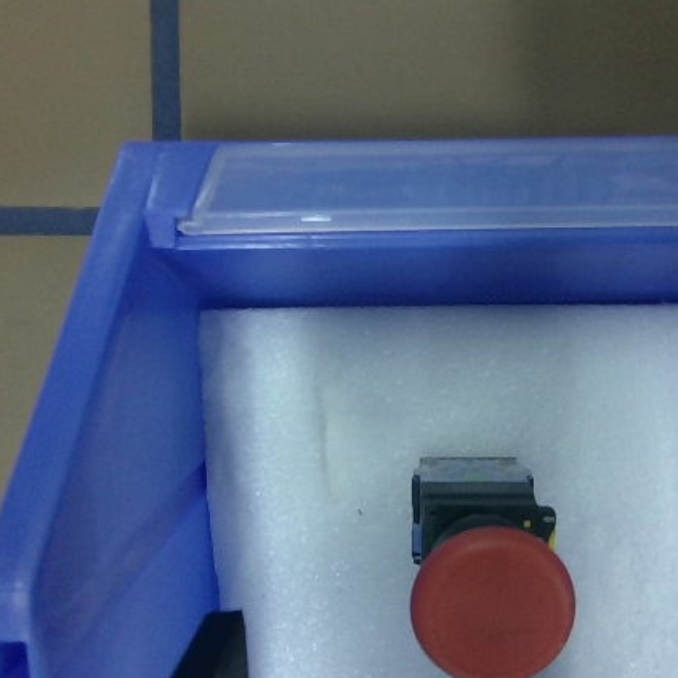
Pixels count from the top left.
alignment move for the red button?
0.006 m to the right, 0.000 m up.
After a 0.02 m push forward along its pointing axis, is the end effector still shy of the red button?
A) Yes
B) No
B) No
